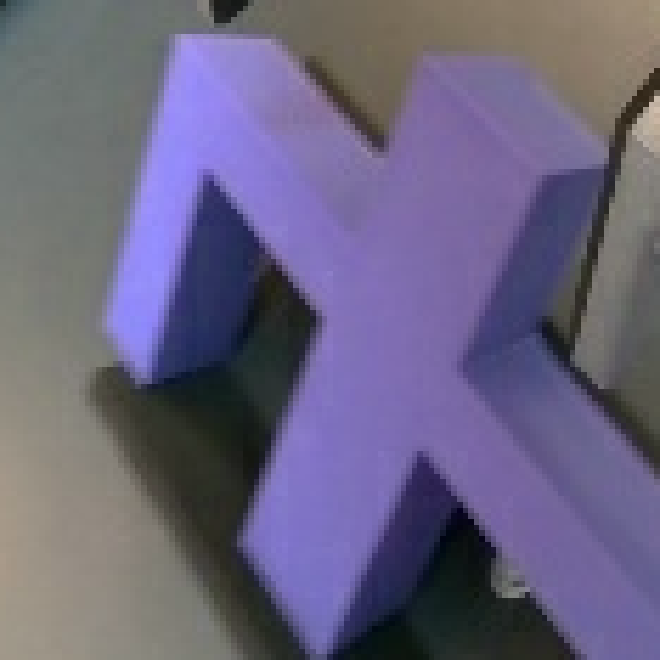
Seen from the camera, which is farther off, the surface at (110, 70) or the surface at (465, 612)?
the surface at (110, 70)
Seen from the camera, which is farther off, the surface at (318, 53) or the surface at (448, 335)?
the surface at (318, 53)
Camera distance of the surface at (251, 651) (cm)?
19.8 cm
